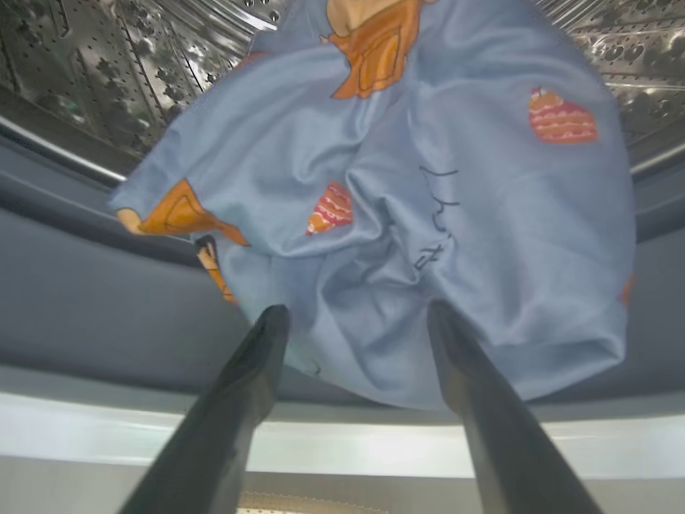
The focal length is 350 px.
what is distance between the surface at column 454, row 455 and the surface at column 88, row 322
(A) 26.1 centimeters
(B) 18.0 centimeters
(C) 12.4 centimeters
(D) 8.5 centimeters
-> B
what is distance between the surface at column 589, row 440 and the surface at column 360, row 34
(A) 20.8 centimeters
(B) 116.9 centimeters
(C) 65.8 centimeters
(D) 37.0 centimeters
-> A
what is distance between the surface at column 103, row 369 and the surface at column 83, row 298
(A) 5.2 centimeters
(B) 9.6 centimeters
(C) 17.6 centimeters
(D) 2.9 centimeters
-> D
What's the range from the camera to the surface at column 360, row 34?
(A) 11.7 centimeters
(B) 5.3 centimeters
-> A
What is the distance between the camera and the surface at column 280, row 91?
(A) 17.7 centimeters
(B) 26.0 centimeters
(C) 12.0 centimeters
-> C
